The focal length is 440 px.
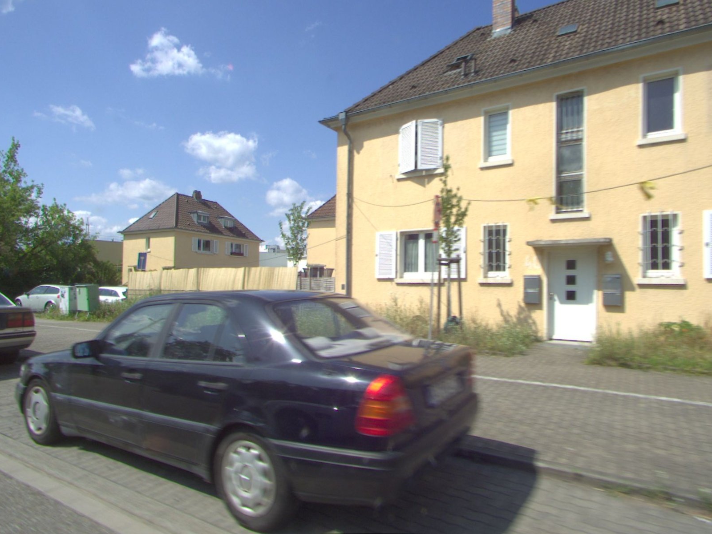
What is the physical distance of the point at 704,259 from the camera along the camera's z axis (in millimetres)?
8566

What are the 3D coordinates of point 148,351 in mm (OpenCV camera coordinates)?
(-1914, 749, 4089)

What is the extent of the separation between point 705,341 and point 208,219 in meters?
43.8

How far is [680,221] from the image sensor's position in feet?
29.3

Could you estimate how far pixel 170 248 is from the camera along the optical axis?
4135 centimetres

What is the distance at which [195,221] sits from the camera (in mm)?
43865

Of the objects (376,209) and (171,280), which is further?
(171,280)

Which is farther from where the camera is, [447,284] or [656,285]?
[447,284]

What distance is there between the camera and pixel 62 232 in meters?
30.6

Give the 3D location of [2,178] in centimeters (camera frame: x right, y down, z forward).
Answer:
(-2383, -569, 3028)

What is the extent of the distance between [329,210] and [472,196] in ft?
73.0

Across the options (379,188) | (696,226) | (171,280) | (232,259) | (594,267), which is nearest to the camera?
(696,226)

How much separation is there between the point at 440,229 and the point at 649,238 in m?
4.50

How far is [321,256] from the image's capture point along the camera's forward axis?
32.8m

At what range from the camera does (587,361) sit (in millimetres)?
7363

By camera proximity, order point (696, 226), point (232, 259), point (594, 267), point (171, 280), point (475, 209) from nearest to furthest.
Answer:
point (696, 226) < point (594, 267) < point (475, 209) < point (171, 280) < point (232, 259)

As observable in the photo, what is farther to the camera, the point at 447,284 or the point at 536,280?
the point at 447,284

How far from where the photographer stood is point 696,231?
869 centimetres

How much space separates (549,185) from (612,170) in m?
1.32

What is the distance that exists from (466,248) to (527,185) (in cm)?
210

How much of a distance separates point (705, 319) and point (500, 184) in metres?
5.11

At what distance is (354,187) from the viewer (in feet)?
44.5

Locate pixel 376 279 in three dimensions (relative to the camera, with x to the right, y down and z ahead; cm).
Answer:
(62, 36, 1296)
